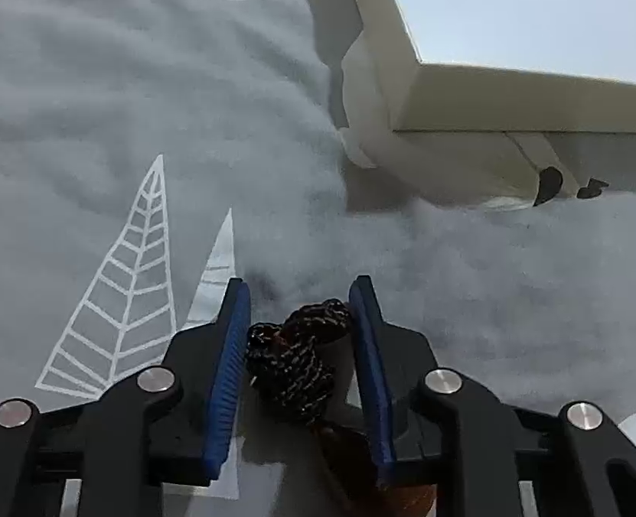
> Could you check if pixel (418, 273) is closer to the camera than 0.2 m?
Yes
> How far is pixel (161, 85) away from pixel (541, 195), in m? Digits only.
0.14
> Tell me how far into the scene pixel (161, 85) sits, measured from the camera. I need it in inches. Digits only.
6
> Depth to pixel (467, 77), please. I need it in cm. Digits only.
13
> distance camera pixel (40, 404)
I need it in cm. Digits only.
11
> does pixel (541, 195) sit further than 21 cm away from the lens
No
